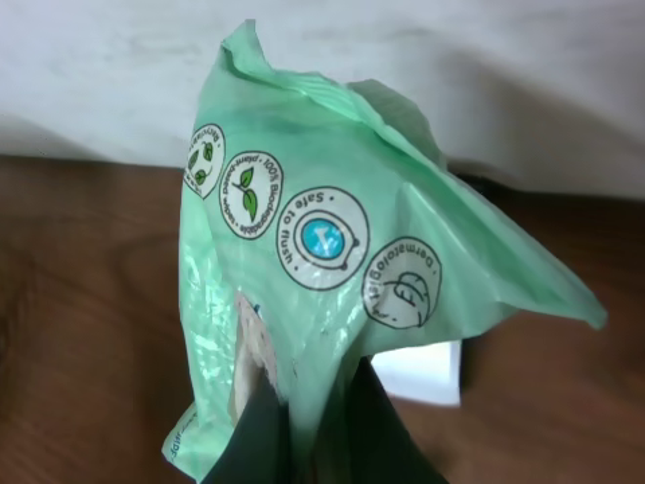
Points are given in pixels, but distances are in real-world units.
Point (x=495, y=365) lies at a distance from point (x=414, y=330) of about 22 cm.
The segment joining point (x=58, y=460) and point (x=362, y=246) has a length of 39 cm.
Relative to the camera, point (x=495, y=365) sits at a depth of 27 cm.
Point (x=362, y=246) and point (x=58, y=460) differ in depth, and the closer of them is point (x=362, y=246).
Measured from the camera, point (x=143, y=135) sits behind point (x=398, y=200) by 32 cm.
